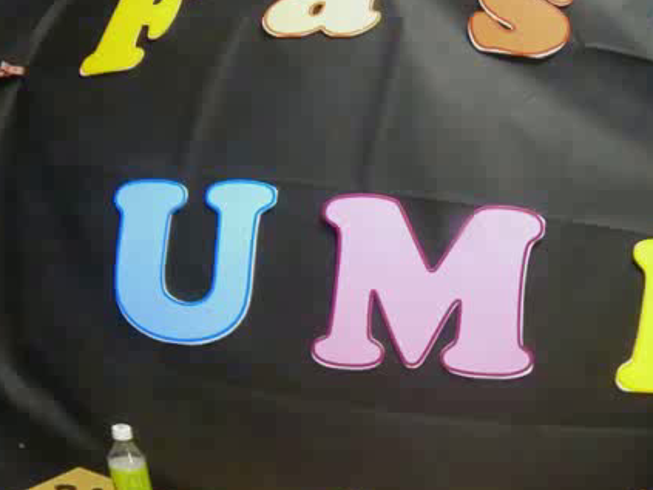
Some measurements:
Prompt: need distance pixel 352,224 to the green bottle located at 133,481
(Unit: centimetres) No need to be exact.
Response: About 60 centimetres, straight-line.

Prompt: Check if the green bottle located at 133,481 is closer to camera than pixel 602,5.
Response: Yes.

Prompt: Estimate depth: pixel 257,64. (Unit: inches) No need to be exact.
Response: Estimated at 38 inches.

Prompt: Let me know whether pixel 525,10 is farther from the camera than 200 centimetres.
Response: No.

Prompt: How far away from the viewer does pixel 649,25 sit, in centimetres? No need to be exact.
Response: It's about 80 centimetres away.

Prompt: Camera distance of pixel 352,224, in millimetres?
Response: I'd say 843 millimetres.

